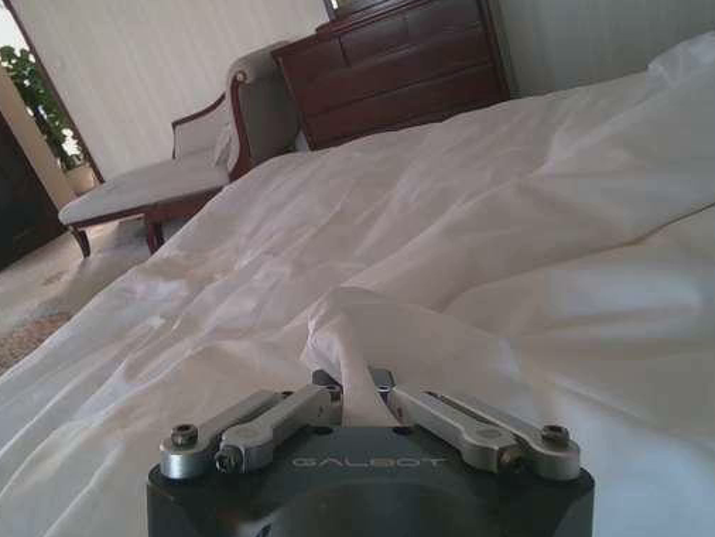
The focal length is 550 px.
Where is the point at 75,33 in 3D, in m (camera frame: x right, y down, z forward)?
(-2.018, -1.688, 3.770)

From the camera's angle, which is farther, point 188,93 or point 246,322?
point 188,93

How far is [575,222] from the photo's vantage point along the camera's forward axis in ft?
1.255

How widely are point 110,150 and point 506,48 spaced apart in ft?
9.843

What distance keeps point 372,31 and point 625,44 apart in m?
1.317

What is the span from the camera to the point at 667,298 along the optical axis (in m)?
0.311

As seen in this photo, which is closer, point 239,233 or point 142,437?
point 142,437

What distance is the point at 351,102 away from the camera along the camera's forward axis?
298.2 centimetres

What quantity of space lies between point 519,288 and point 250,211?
1.027 metres

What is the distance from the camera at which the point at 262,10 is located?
130.85 inches

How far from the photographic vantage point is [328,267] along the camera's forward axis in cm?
84.6

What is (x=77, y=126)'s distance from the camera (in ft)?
13.732

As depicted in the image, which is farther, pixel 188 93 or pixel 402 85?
pixel 188 93

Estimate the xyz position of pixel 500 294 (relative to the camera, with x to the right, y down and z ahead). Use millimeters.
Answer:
(85, 15, 338)

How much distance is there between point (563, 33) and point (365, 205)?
247.7 cm

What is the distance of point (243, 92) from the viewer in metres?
2.882

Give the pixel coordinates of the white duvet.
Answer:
(344, 332)

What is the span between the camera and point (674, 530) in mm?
218
